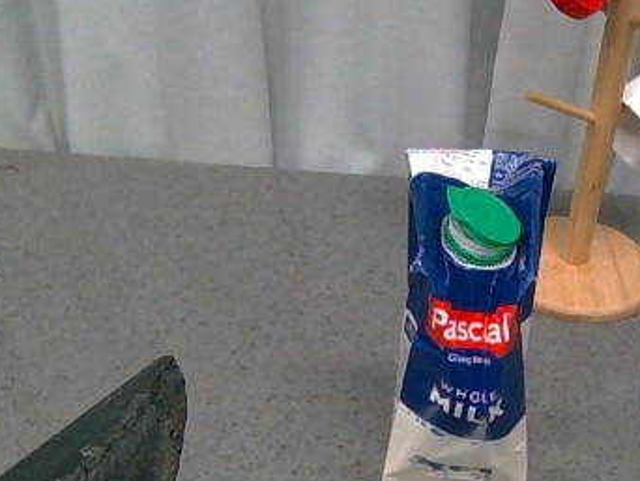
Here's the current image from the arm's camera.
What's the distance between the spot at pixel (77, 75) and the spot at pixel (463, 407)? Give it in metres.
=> 0.560 metres
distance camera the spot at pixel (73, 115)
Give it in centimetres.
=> 75.4 centimetres
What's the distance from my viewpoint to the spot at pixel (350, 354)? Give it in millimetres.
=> 513 millimetres
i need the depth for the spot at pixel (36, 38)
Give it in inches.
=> 28.7 inches
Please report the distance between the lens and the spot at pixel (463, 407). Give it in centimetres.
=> 29.9 centimetres
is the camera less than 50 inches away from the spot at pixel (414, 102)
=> yes
